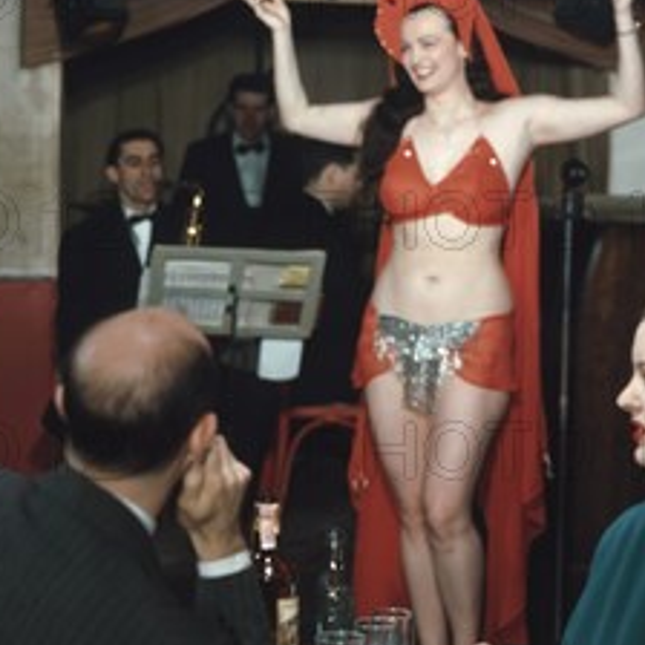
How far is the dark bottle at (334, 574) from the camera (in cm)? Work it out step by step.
Opposite edges: (334, 526), (334, 631)
Actual span ≈ 15.3 cm
Apparent span = 631 - 526 = 105 px
Focal length ≈ 1680 px
Depth = focal length * actual span / apparent span = 1680 * 15.3 / 105 = 244.8 cm
